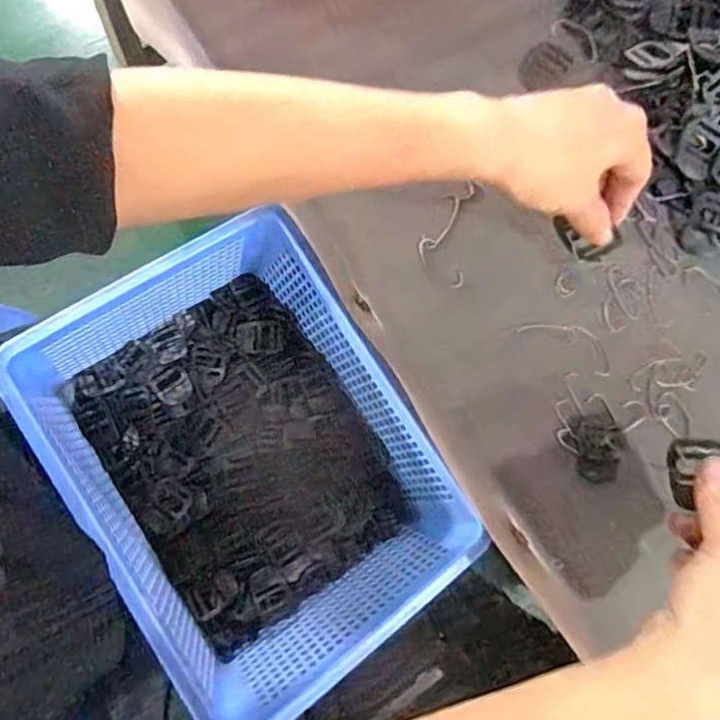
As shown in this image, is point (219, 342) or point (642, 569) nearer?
point (642, 569)

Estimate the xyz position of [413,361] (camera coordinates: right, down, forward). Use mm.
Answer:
(32, 0, 406)

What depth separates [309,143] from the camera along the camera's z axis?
10.11 inches

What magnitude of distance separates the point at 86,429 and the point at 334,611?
237 mm

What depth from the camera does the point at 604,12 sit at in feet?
1.403

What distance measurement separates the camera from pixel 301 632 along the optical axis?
1.475 feet

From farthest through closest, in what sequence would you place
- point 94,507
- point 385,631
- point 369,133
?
point 385,631, point 94,507, point 369,133

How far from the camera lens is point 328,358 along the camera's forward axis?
19.27 inches

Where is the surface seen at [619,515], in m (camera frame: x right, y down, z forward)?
(0.152, 0.092, 0.392)

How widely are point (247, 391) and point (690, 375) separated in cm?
30.7

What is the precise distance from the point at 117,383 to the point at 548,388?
320 mm

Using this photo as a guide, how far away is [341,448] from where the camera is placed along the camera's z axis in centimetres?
48.9

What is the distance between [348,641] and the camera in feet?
1.375

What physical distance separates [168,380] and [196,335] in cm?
4.4

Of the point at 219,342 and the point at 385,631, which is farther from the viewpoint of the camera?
the point at 219,342

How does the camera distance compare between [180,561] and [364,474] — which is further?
[364,474]

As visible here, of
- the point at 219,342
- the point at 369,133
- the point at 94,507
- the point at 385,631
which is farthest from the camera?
the point at 219,342

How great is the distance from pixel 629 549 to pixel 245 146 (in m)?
0.325

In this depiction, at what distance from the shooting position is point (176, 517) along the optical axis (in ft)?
1.464

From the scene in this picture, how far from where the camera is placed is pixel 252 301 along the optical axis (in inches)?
19.42

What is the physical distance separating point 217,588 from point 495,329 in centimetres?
28.1

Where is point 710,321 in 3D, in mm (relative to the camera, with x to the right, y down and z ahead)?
(221, -27, 420)

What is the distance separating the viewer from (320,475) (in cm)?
48.0
